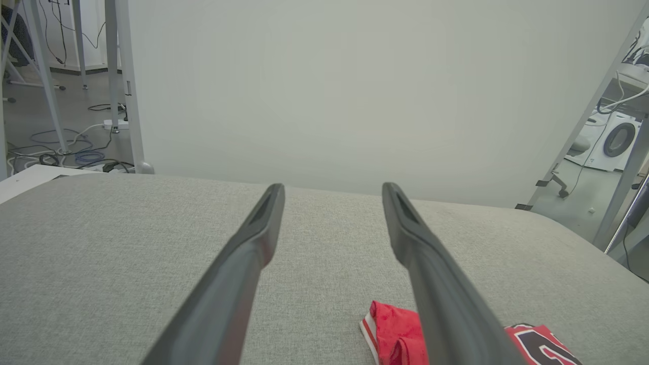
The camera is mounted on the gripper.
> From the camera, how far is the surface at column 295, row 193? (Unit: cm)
45.9cm.
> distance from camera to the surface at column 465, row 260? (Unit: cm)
35.8cm.
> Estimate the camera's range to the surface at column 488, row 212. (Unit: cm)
54.9cm.
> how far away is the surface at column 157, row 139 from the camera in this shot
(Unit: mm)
654mm.
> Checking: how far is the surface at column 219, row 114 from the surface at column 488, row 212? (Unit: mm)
684mm.
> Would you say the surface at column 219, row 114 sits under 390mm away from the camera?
Nope.
